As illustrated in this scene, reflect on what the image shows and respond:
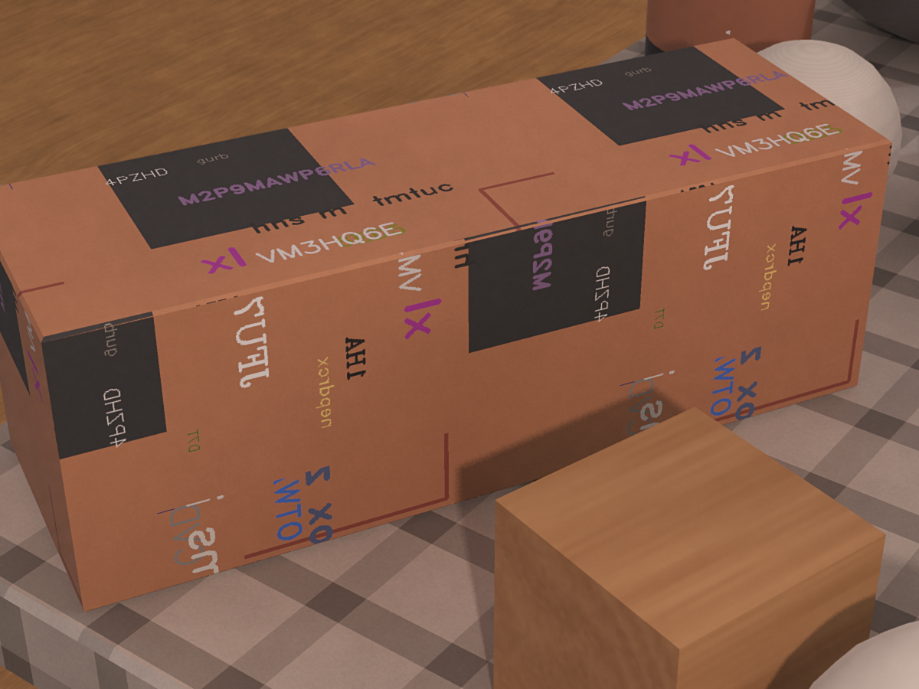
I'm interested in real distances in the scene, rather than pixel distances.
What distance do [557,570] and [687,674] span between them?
0.108 feet

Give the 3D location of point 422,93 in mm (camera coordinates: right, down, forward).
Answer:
(-56, -379, 2652)

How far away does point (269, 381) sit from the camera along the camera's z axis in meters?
0.377

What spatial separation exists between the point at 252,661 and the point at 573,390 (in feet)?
0.330

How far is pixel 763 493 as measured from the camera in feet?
1.107

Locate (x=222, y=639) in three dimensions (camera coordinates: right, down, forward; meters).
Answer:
(-0.051, 0.064, 0.380)

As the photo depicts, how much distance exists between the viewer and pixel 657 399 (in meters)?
0.430

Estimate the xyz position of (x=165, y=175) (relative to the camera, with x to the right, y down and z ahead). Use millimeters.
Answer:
(-68, -39, 406)

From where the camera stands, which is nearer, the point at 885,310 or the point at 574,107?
the point at 574,107

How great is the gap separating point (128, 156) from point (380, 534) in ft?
7.022

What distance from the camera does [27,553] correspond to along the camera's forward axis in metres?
0.404

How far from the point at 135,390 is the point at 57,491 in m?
0.034

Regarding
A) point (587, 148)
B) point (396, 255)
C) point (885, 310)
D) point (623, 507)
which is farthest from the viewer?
point (885, 310)

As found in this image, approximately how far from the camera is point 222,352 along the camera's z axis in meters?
0.368

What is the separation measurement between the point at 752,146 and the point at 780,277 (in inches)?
1.31

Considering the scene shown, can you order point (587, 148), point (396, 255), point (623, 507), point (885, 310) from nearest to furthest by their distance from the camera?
point (623, 507), point (396, 255), point (587, 148), point (885, 310)

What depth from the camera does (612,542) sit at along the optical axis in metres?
0.325

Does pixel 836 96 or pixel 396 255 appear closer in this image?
pixel 396 255

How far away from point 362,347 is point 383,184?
42 mm

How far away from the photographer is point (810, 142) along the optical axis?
16.53 inches

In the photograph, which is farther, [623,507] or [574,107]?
[574,107]

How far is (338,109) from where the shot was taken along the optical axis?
2.605 metres

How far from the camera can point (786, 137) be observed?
422 millimetres
